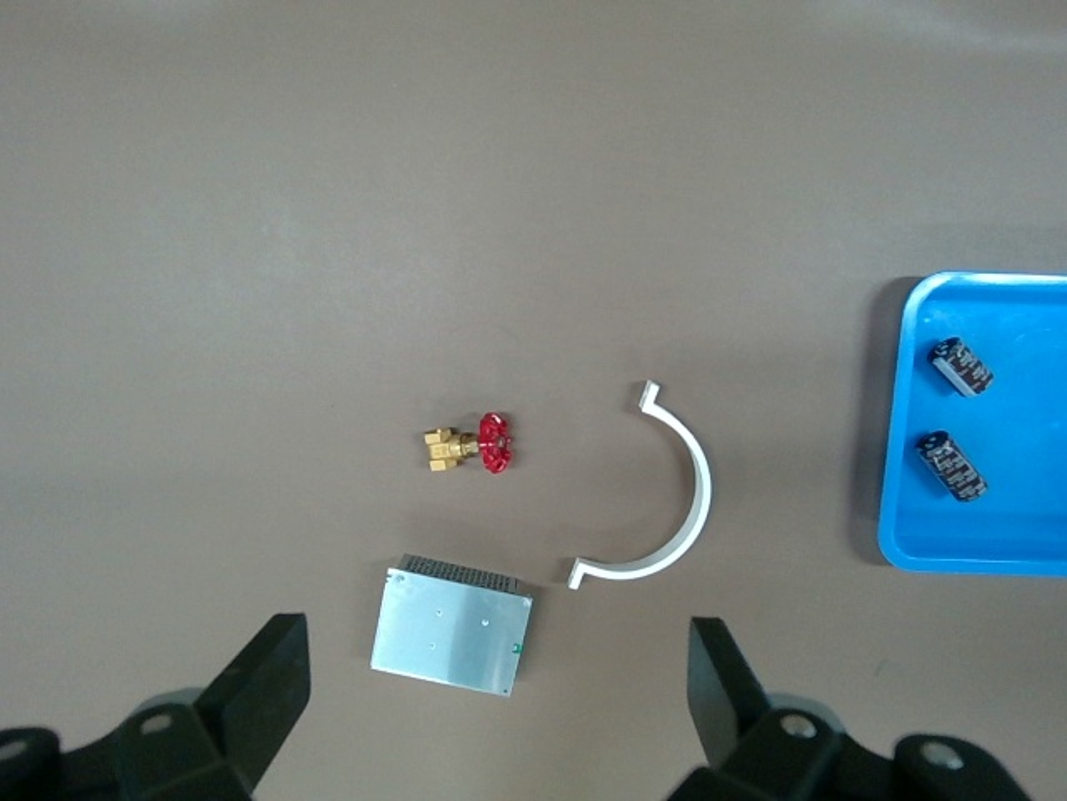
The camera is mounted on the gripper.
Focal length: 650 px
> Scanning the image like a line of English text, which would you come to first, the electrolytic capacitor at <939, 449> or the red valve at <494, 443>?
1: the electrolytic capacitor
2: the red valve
2
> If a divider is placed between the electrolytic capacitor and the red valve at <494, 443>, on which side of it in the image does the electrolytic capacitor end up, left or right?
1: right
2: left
1
